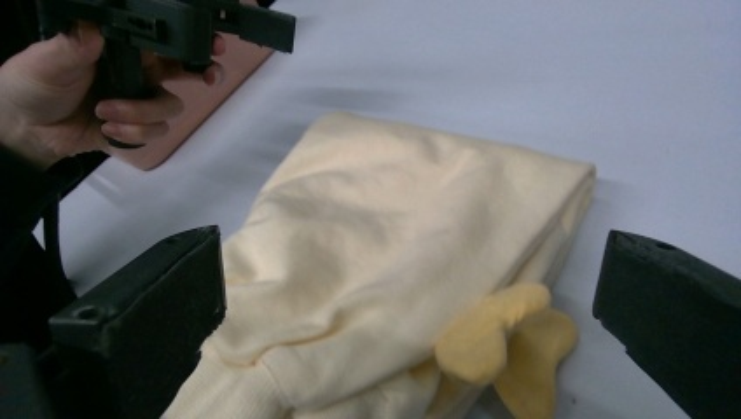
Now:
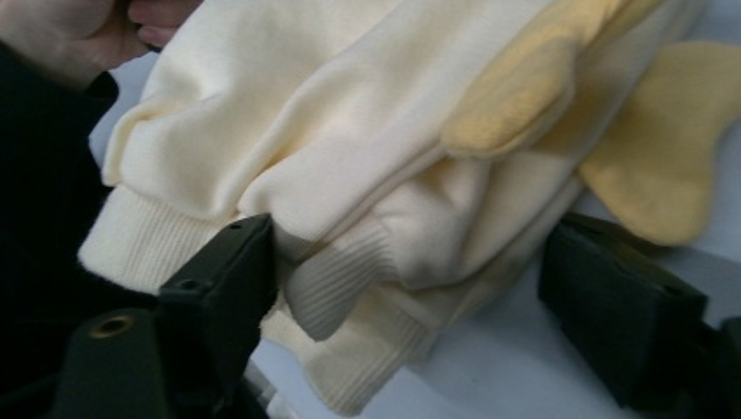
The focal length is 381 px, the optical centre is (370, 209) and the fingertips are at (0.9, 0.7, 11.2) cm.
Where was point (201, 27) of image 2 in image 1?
[265, 232]
